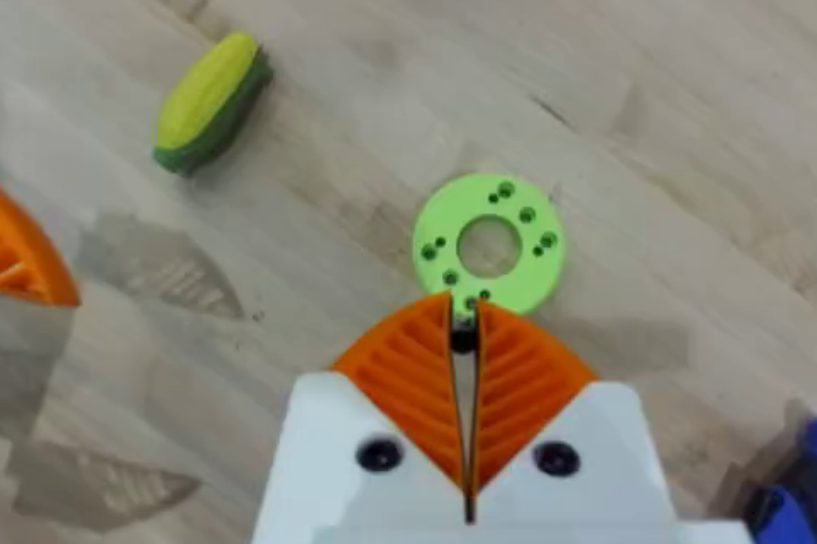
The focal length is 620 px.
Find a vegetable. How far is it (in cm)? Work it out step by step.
Position in the image: (211, 102)
Opposite edges: (163, 163), (259, 47)
Size in pixels = sqrt((259 - 163)^2 + (163 - 47)^2) = 151 px
True size: about 8.7 cm
Depth = focal length * true size / size in pixels = 620 * 8.7 / 151 = 35.7 cm
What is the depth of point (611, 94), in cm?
38.2
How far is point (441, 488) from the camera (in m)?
0.13
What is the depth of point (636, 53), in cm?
38.3
